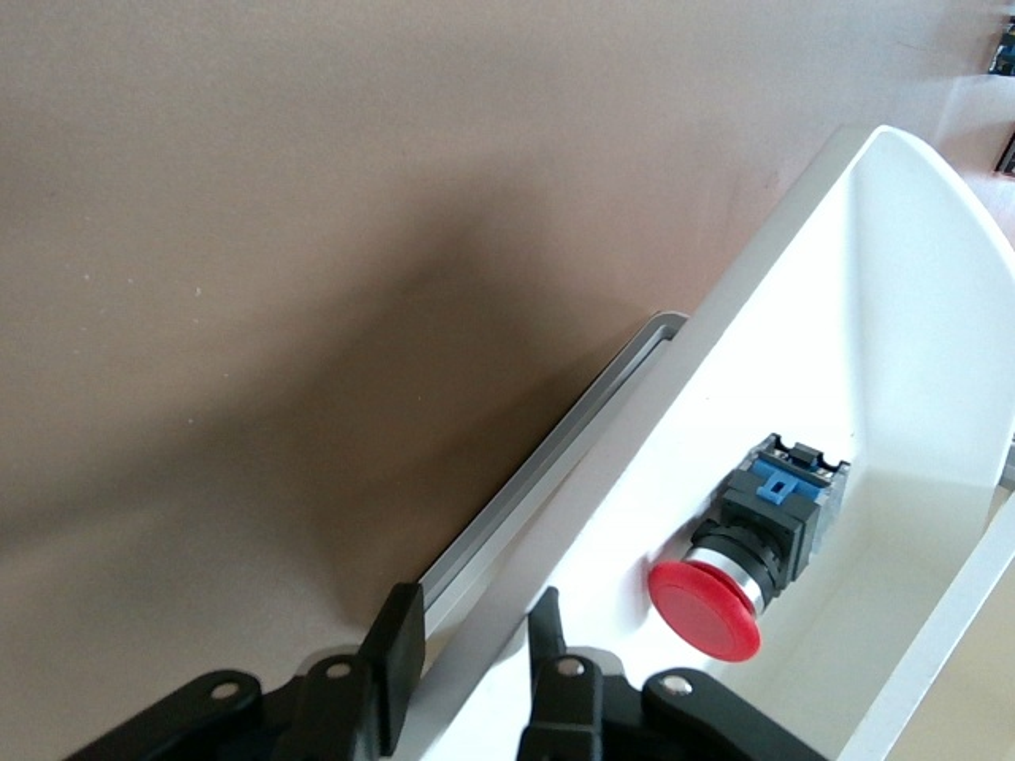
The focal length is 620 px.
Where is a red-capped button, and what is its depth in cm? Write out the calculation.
Pixel: (695, 598)
Edge pixels: (661, 563), (752, 653)
Size in pixels = sqrt((752 - 661)^2 + (653 - 563)^2) = 128 px
Physical size ≈ 4.2 cm
Distance = focal length * physical size / size in pixels = 620 * 4.2 / 128 = 20.3 cm
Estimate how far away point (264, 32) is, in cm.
20.0
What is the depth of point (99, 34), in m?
0.174
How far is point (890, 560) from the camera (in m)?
0.344
